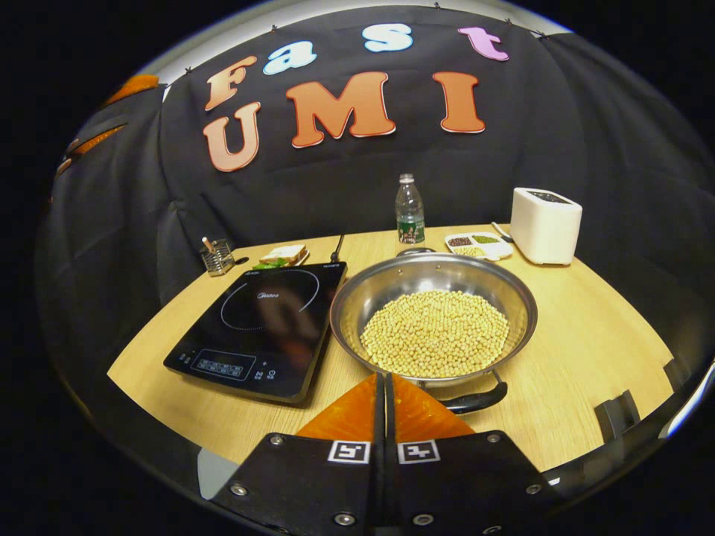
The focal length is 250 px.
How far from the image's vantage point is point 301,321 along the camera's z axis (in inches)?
12.01

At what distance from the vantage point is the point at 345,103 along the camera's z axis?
58.5 cm

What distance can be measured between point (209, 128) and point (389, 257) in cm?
86.9

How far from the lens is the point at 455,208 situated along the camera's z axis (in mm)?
735

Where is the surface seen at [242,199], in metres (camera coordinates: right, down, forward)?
(-0.432, -0.288, 0.780)

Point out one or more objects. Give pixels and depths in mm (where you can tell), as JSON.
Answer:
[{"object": "sandwich plate", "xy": [281, 256], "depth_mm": 557}, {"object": "water bottle", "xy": [409, 210]}, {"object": "black induction cooktop", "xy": [263, 321], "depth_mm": 316}, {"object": "white toaster", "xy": [545, 225], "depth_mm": 353}, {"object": "wooden table", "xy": [589, 351]}, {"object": "divided dish", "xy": [478, 243], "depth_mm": 520}]

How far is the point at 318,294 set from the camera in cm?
36.1

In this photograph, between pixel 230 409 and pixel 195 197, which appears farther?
pixel 195 197

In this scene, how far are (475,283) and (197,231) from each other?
95.6 cm

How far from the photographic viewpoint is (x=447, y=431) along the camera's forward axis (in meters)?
0.072

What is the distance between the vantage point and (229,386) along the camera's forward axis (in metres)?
0.205

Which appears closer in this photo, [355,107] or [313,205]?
[355,107]

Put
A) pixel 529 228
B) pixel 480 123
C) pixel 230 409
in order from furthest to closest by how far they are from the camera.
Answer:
pixel 480 123 > pixel 529 228 > pixel 230 409

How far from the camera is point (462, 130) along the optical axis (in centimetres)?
59.4

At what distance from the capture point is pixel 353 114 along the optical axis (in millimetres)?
605

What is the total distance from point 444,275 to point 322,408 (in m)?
0.270

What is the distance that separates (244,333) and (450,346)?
0.885 feet

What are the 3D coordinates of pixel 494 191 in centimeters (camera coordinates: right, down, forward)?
(45.8, -30.2, 68.0)
